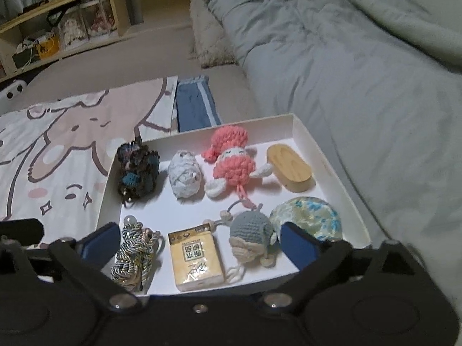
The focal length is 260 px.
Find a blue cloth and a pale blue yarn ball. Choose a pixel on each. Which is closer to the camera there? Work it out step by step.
Blue cloth: at (195, 104), depth ≈ 58.7 cm
Pale blue yarn ball: at (185, 178), depth ≈ 36.6 cm
Compare the depths: 36.6 < 58.7
Answer: pale blue yarn ball
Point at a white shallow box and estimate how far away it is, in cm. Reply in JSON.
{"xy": [255, 197], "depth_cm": 36.7}
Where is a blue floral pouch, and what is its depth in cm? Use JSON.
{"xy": [306, 221], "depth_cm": 29.0}
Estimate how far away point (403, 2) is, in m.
0.479
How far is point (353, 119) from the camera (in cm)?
31.3
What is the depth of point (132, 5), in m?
1.213
